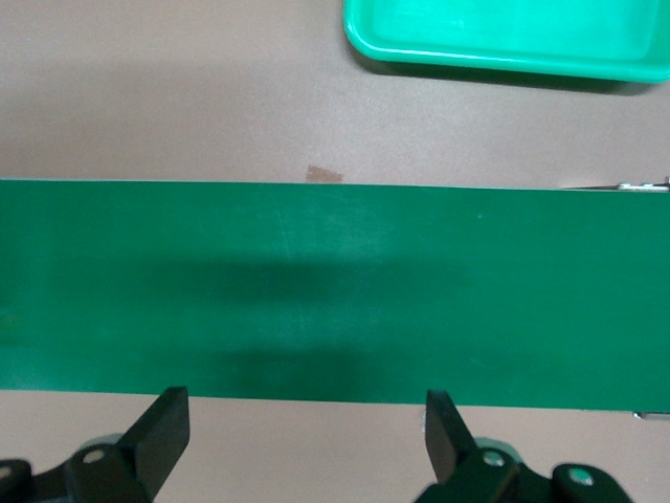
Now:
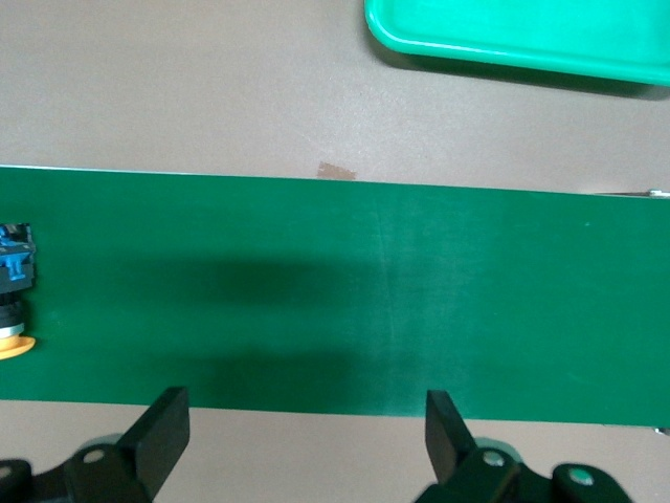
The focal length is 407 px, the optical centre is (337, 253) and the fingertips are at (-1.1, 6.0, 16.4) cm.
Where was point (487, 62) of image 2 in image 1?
[465, 66]
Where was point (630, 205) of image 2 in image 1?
[604, 199]
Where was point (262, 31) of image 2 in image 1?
[250, 45]
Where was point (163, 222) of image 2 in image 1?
[162, 227]
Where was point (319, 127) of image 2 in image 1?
[306, 132]
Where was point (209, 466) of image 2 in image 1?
[217, 451]
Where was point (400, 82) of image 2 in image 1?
[381, 87]
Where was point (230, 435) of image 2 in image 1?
[236, 422]
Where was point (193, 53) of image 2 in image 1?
[187, 68]
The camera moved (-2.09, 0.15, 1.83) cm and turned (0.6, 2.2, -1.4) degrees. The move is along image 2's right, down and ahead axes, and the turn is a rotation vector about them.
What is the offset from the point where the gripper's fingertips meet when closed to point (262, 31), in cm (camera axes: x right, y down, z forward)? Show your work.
In image 1: (250, 45)
Lens distortion: small
With the camera's turn undone = (250, 45) rotated by (-0.6, -2.2, 1.4) degrees = (239, 46)
Shift in x = 239 - 262 = -23 px
Pixels from centre = 239 - 337 = -98 px
Depth = (focal length × move right - pixels from centre × move ahead) / shift = (407 × (-2.09) - (-98) × 1.83) / (-23) = (-850.63 - (-179.34)) / (-23) = -671.29 / (-23) = 29.2 cm
Right of the camera = (x - centre x) × depth / focal length = (262 - 337) × 29.2 / 407 = -5.4 cm
Down from the camera = (y - centre y) × depth / focal length = (31 - 253) × 29.2 / 407 = -15.9 cm
Offset = (right, down, depth) - fingertips = (-5.4, -15.9, 29.2) - (-1.1, 6.0, 16.4) = (-4.3, -21.9, 12.8) cm
Between the fingers? no
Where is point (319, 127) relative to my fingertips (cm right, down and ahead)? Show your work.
In image 1: (306, 132)
Lens distortion: small
With the camera's turn undone = (306, 132) rotated by (-0.6, -2.2, 1.4) degrees = (293, 135)
Shift in x = 293 - 319 = -26 px
Pixels from centre = 293 - 337 = -44 px
Depth = (focal length × move right - pixels from centre × move ahead) / shift = (407 × (-2.09) - (-44) × 1.83) / (-26) = (-850.63 - (-80.52)) / (-26) = -770.11 / (-26) = 29.6 cm
Right of the camera = (x - centre x) × depth / focal length = (319 - 337) × 29.6 / 407 = -1.3 cm
Down from the camera = (y - centre y) × depth / focal length = (127 - 253) × 29.6 / 407 = -9.2 cm
Offset = (right, down, depth) - fingertips = (-1.3, -9.2, 29.6) - (-1.1, 6.0, 16.4) = (-0.2, -15.2, 13.2) cm
Between the fingers? no
